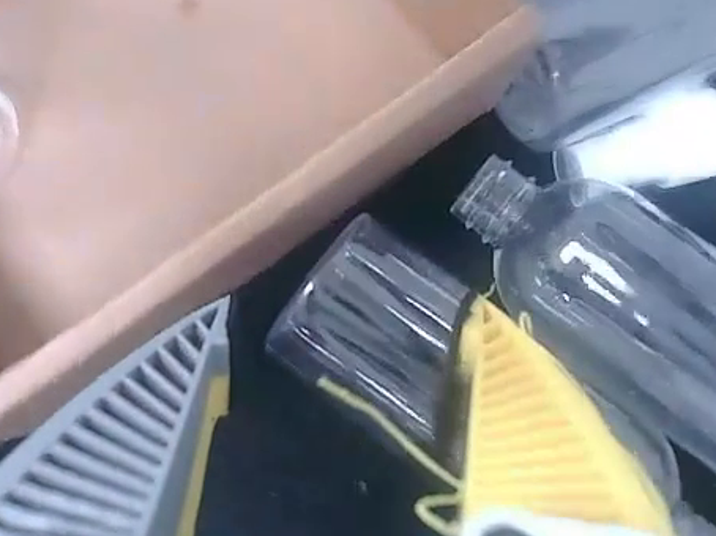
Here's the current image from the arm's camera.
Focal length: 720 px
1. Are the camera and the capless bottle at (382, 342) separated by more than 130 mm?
Yes
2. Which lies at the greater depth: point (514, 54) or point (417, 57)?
Point (417, 57)
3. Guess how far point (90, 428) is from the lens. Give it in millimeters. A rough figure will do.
Approx. 96 mm
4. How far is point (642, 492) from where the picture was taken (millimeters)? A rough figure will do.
Approx. 90 mm
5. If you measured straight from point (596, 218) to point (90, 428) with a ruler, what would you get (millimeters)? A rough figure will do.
Approx. 126 mm
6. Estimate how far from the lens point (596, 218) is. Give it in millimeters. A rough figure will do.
Approx. 174 mm
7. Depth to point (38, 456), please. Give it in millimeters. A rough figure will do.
Approx. 88 mm
